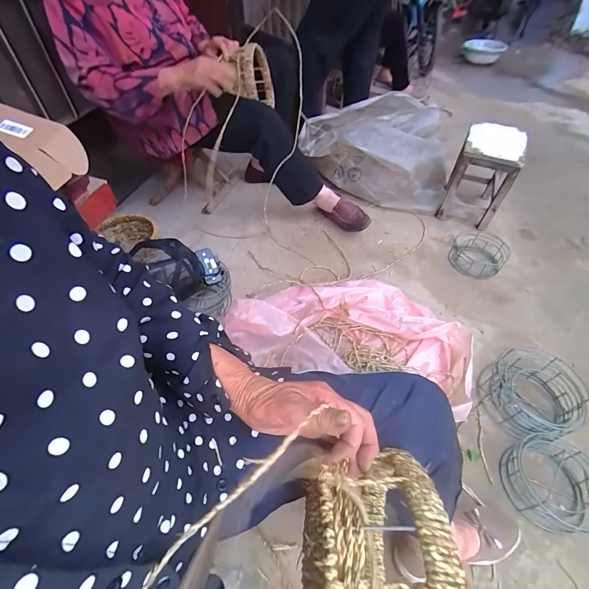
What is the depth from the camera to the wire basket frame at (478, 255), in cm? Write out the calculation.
Edges: (447, 254), (510, 254)
Real size across the line of sight: about 22.5 cm
Size in the image = 510 - 447 = 63 px
Focal length: about 320 px
Distance = focal length * real size / size in the image = 320 * 22.5 / 63 = 114.3 cm
